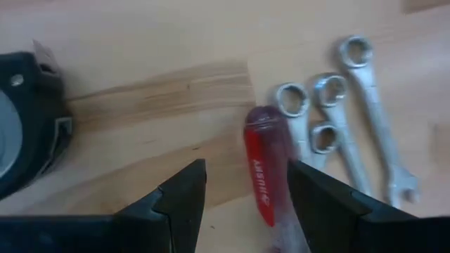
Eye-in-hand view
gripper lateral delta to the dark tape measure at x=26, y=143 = left: 9.4 cm
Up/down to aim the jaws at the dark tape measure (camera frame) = up
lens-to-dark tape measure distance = 9.4 cm
